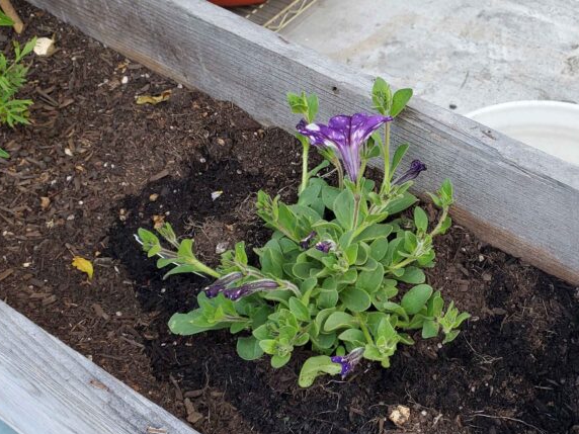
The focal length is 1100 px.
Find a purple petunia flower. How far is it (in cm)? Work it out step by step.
Location: (345, 137)
Opposite edges: (300, 133), (391, 120)
Span in pixels = √((391 − 300)² + (133 − 120)²) = 92 px
Actual span ≈ 8.8 cm
Distance = focal length × actual span / span in pixels = 1100 × 8.8 / 92 = 105.2 cm
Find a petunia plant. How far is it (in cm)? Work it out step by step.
Location: (330, 256)
Opposite edges: (239, 346), (420, 163)
Span in pixels = √((420 − 239)² + (346 − 163)²) = 257 px
Actual span ≈ 26.2 cm
Distance = focal length × actual span / span in pixels = 1100 × 26.2 / 257 = 112.1 cm
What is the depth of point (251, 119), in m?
1.357
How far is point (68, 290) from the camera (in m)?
1.217
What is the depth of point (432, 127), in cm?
118.0
